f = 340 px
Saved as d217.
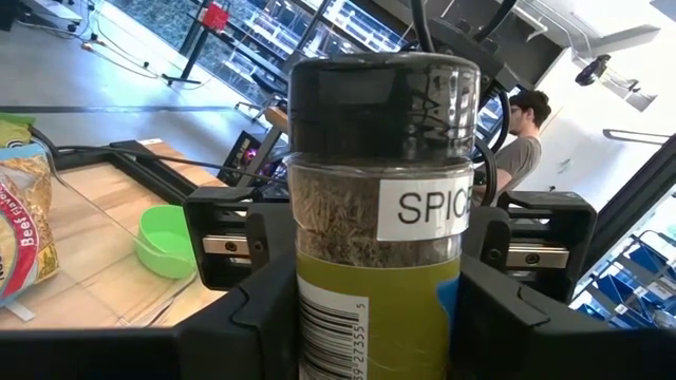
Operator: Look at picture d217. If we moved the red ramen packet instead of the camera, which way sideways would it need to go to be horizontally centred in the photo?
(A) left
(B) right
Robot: (B) right
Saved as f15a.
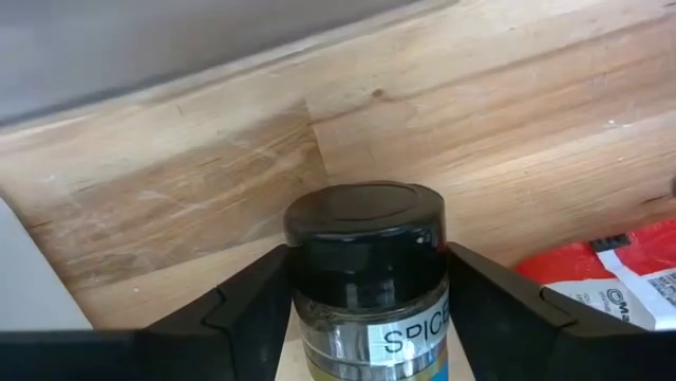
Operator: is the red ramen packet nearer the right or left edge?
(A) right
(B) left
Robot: (A) right
